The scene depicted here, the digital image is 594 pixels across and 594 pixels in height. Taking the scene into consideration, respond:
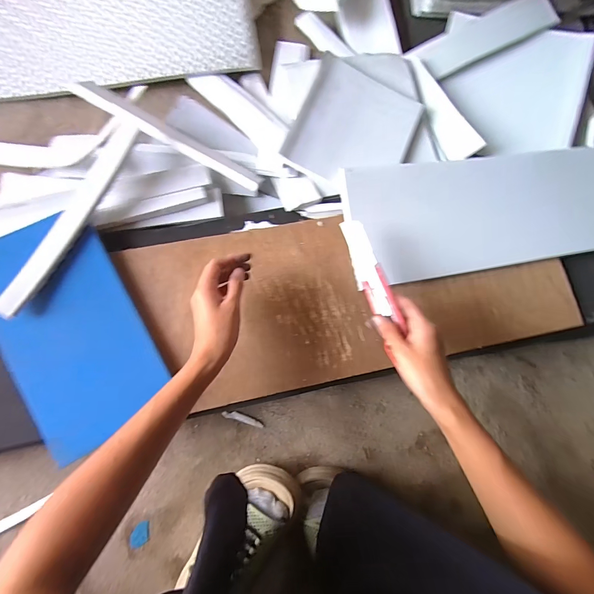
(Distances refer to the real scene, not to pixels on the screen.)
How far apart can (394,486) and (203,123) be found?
0.620m

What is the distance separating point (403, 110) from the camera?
1.610ft

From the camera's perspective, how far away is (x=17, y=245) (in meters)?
0.400

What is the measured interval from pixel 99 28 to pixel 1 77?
17.1 centimetres

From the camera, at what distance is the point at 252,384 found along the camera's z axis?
1.431 feet

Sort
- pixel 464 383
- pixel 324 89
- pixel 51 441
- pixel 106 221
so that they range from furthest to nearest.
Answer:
1. pixel 464 383
2. pixel 324 89
3. pixel 106 221
4. pixel 51 441

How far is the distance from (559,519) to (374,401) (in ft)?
0.882

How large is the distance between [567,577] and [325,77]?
1.989 feet

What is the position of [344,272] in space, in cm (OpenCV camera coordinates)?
(6.7, -3.4, 46.1)

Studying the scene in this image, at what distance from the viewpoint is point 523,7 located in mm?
542

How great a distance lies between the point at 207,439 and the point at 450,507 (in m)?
0.384

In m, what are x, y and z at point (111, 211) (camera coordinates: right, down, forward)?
(-0.244, -0.112, 0.435)

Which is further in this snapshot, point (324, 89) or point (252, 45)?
point (252, 45)

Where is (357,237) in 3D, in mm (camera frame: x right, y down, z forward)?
(75, -74, 408)

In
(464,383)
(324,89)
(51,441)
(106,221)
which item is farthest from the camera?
(464,383)

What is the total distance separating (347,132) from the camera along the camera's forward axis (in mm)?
475

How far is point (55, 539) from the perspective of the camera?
0.778 feet

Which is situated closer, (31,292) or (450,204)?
(31,292)

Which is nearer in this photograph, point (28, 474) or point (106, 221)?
point (106, 221)

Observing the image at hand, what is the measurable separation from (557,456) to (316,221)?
21.25 inches

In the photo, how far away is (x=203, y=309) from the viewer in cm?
34.8

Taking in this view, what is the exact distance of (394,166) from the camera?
486 mm

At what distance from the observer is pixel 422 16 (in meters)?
0.590
